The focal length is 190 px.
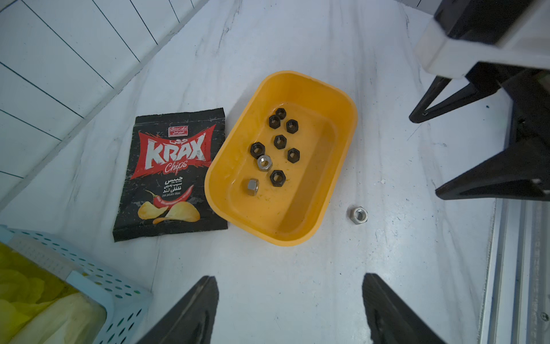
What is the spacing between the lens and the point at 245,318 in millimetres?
261

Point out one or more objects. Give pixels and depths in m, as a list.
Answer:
- shallow yellow-orange storage box [298,220]: 0.298 m

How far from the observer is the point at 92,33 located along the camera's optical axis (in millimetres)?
332

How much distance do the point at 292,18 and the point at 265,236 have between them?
0.45 metres

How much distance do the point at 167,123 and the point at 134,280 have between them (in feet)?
0.77

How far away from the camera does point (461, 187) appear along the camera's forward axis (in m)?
0.14

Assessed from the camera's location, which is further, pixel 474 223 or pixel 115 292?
pixel 474 223

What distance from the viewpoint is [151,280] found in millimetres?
271

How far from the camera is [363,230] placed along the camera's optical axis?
0.30m

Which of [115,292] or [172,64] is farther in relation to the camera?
[172,64]

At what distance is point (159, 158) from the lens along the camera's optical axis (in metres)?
0.32

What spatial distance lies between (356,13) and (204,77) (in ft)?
1.23

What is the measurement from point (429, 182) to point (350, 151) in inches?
5.46

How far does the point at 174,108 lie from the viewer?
0.36 metres

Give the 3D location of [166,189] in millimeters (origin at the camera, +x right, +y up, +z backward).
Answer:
(-179, -26, -300)

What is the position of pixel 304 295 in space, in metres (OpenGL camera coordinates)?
(0.031, -0.162, -0.271)

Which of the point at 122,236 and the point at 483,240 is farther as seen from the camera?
the point at 483,240

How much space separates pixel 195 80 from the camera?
377mm
